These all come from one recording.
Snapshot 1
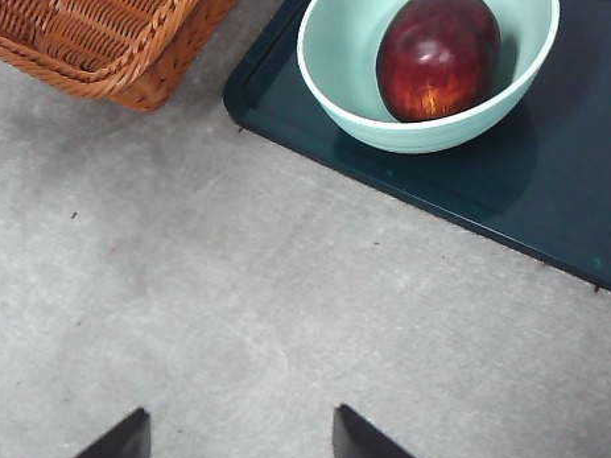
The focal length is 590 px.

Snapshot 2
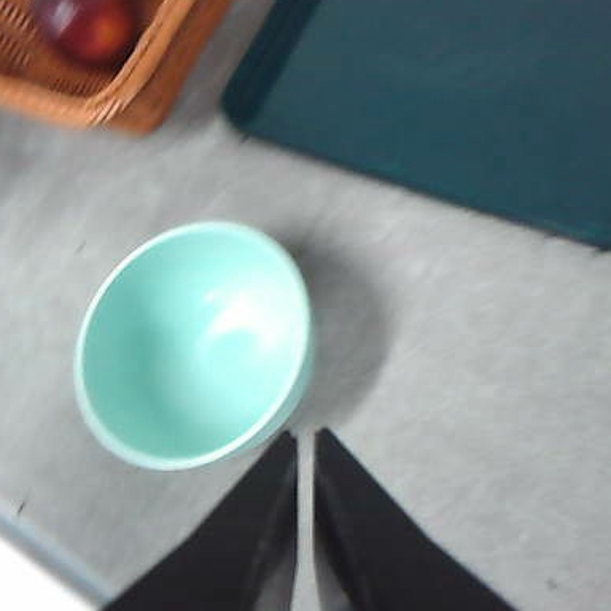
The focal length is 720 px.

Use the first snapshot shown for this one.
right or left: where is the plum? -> right
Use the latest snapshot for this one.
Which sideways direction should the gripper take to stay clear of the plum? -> right
